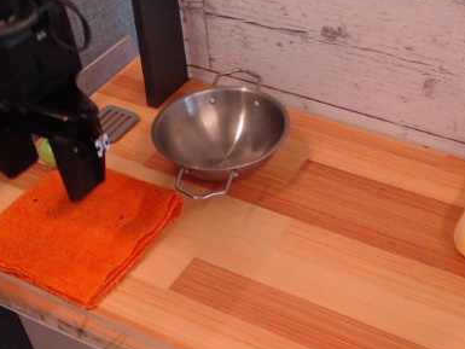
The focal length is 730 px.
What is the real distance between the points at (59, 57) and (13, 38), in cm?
4.0
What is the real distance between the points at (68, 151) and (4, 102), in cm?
4.5
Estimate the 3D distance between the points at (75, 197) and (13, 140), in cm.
5.9
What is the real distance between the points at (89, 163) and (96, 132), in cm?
3.5
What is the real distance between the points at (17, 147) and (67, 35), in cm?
8.8
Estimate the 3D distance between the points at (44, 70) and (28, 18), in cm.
3.4
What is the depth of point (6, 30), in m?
0.374
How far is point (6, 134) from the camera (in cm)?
45.4
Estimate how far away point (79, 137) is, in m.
0.412
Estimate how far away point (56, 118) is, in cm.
42.7
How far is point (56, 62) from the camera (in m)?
0.415
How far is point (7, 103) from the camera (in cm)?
41.0
